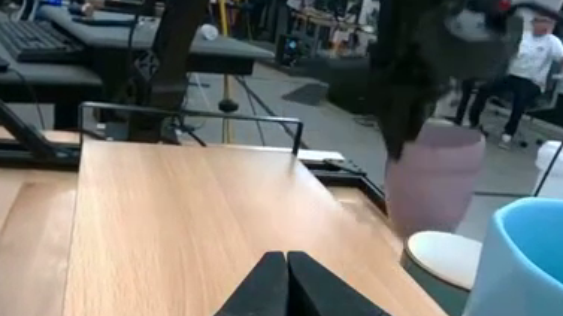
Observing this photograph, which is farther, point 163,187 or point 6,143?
point 6,143

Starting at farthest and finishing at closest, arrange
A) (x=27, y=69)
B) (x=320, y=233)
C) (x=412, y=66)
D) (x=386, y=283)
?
(x=27, y=69) → (x=412, y=66) → (x=320, y=233) → (x=386, y=283)

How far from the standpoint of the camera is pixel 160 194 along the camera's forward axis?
0.345 m

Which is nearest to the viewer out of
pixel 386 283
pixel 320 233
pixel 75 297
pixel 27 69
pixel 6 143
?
pixel 75 297

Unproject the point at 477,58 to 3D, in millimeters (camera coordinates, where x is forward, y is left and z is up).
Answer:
(385, -148, 75)

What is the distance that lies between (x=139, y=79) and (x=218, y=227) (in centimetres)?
42.3

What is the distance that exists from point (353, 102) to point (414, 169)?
4.06 inches

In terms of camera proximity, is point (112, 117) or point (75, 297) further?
point (112, 117)

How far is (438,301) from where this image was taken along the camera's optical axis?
1.199 ft

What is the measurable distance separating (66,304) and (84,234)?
0.220 feet

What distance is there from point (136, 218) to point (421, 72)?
0.835ft

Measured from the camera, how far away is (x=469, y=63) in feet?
1.265

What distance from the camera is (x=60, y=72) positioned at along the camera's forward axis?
3.346 ft

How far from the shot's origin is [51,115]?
0.995m

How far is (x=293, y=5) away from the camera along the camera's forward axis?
4.582 metres

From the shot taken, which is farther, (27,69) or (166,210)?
(27,69)

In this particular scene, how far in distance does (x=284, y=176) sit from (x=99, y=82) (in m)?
0.744

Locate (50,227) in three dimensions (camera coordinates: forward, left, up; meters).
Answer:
(0.553, 0.276, -0.083)

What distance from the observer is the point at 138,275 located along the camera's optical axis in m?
0.248

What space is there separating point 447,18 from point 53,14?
121.7 centimetres

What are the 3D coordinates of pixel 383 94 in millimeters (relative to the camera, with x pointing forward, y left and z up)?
(419, -84, 53)

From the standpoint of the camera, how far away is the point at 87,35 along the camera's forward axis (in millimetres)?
1067

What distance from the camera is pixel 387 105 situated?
422 millimetres
